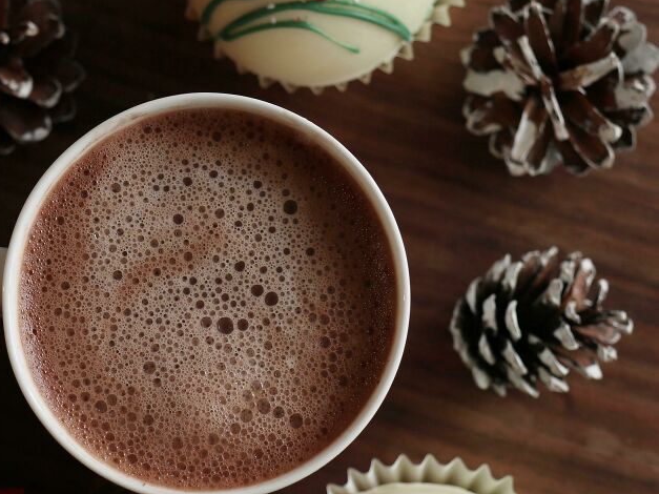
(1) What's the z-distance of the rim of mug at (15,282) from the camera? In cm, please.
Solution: approximately 29.4 cm
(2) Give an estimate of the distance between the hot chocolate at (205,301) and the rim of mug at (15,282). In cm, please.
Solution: approximately 3.9 cm
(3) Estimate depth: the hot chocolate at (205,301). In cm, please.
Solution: approximately 30.6 cm
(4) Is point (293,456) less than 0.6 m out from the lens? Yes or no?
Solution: yes
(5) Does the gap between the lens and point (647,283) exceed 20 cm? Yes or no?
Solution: yes
